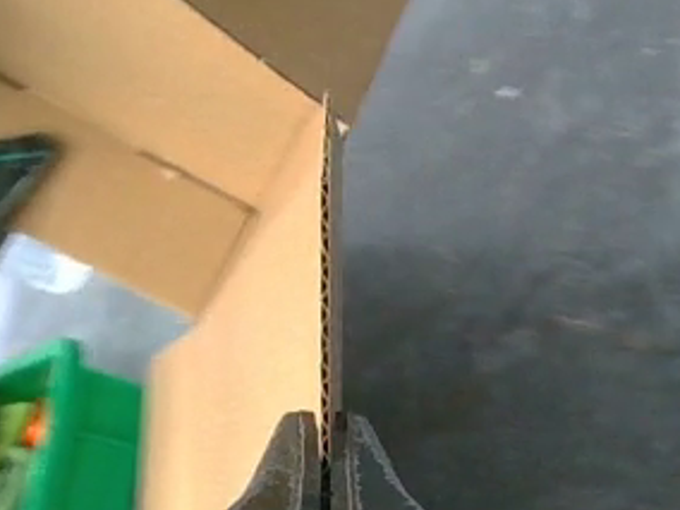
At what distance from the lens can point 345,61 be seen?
192 mm

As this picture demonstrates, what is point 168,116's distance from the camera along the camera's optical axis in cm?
37.9

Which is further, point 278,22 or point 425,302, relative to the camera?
point 425,302

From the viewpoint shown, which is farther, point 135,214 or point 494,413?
point 135,214

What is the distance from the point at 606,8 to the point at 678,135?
67mm

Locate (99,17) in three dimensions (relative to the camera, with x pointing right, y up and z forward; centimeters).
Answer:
(-8.4, 8.3, 33.4)

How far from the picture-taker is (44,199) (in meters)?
0.415

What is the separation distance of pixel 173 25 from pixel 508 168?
128mm

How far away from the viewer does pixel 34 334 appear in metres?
0.738

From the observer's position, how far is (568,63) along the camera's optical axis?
338 millimetres

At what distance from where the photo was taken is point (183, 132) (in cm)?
38.8

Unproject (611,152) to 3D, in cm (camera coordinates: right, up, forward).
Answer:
(8.8, 3.3, 30.7)

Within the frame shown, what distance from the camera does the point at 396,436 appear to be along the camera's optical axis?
0.344 meters

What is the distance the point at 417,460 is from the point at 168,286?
150mm

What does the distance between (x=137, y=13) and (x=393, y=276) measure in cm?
14.0

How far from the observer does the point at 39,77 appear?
39.8 cm

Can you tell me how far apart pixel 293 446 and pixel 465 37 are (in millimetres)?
299

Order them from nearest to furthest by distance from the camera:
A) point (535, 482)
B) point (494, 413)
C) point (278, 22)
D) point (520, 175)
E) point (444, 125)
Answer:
point (278, 22) < point (535, 482) < point (494, 413) < point (520, 175) < point (444, 125)

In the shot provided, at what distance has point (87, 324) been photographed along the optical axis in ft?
2.129

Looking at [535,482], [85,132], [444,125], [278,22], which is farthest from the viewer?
[85,132]

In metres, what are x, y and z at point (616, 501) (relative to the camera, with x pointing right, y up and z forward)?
(0.078, -0.069, 0.258)

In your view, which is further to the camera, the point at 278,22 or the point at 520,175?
the point at 520,175
